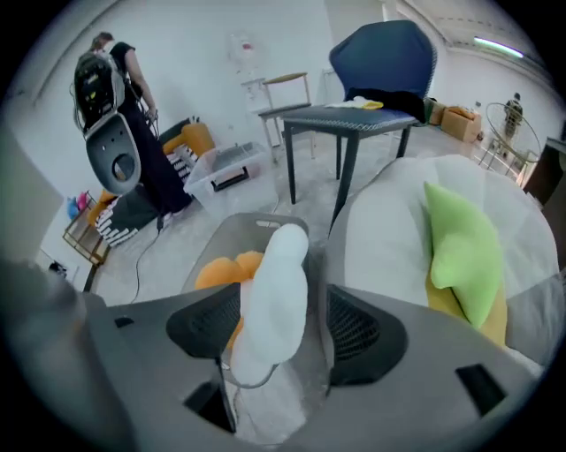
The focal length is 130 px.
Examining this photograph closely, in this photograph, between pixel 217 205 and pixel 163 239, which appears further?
pixel 163 239

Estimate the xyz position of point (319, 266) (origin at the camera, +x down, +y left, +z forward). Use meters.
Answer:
(0.163, -0.136, 0.464)

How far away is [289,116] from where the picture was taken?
37.2cm

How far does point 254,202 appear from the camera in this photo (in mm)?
708

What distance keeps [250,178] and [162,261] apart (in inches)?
29.84

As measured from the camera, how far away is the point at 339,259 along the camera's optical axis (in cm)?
27.7

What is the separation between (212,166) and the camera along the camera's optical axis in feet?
3.234

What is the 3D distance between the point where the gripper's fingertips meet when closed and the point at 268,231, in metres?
0.298

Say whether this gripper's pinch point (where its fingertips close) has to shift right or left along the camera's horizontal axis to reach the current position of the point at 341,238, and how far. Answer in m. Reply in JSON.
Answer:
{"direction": "right", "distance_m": 0.147}

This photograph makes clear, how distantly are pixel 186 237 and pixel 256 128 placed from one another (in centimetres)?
125.0

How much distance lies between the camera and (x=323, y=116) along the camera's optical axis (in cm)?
27.5

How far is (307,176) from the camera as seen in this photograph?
2.814 ft

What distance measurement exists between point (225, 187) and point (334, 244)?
1.567 feet

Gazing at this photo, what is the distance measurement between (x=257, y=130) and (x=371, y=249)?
60.00 inches

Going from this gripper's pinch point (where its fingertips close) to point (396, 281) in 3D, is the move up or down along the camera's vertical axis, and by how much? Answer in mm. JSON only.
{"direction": "down", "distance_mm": 58}

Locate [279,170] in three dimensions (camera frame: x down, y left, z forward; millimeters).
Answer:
(-390, 27, 989)

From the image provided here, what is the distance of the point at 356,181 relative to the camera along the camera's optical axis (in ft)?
2.378

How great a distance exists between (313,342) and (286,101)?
1.889 metres

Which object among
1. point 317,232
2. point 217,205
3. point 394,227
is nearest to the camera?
point 394,227

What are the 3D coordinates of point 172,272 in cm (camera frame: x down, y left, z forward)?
(28.1, 60.4, 59.0)

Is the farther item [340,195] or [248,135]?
[248,135]

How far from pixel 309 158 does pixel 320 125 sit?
2.631 ft

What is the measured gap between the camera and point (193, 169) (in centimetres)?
65.9

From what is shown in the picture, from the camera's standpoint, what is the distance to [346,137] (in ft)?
0.853

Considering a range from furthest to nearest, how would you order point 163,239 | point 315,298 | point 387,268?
point 163,239 → point 315,298 → point 387,268

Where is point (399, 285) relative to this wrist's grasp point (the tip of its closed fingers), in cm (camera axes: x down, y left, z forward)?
(6.6, -22.3, 8.1)
